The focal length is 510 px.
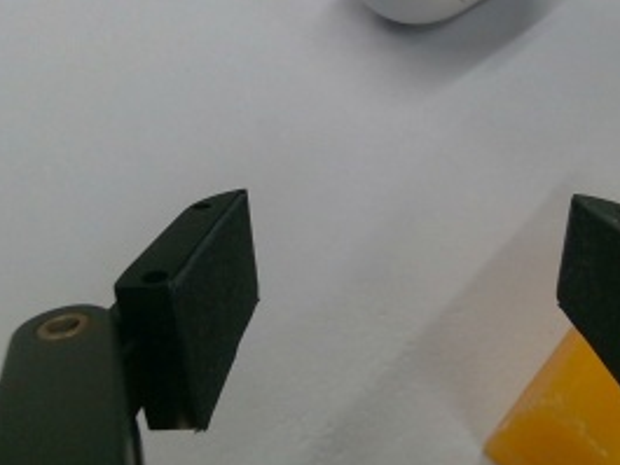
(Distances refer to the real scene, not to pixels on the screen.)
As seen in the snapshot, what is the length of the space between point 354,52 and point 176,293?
8.81 inches

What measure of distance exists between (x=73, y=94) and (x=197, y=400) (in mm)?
228

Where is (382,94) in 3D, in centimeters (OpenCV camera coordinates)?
(3.7, -6.8, 25.0)

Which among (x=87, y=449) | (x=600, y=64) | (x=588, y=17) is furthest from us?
(x=588, y=17)

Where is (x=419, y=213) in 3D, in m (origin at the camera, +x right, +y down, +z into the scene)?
(0.047, -0.008, 0.210)

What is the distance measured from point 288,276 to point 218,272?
0.11m

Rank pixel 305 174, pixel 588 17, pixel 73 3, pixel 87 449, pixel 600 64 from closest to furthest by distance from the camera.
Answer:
pixel 87 449 < pixel 305 174 < pixel 600 64 < pixel 588 17 < pixel 73 3

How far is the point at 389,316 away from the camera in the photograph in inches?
7.35

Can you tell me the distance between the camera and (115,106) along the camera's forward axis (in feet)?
0.85

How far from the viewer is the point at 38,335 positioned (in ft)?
0.25

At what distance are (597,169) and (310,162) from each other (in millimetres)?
131

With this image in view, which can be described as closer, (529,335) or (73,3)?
(529,335)

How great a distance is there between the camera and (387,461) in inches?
6.31

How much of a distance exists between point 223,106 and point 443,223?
12.1cm

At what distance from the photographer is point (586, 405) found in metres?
0.11

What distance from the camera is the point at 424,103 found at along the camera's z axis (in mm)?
244

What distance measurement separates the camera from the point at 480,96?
0.24 meters

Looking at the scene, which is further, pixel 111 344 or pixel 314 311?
pixel 314 311

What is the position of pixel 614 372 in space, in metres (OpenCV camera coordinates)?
(0.054, 0.025, 0.083)

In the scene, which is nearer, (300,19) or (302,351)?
(302,351)

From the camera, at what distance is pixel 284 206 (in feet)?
0.71

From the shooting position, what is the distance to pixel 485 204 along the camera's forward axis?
0.689ft

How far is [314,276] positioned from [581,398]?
11.0 centimetres
